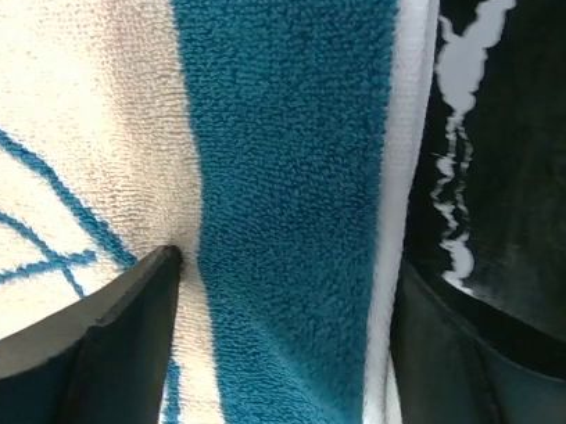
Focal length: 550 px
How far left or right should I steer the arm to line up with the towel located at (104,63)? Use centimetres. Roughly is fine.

4 left

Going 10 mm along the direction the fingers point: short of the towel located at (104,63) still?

yes

